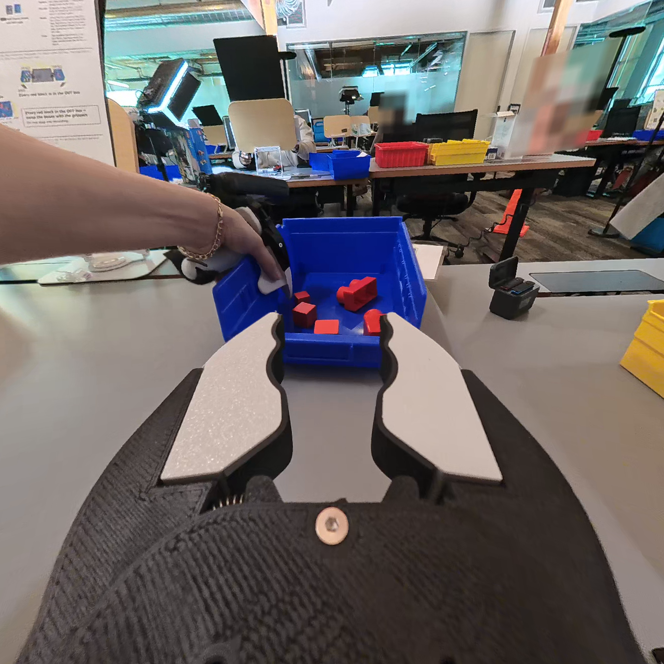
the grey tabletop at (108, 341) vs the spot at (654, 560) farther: the grey tabletop at (108, 341)
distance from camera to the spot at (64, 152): 0.202 m
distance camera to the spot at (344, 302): 0.433 m
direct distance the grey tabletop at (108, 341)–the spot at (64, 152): 0.271 m
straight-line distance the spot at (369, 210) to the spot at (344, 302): 3.843 m
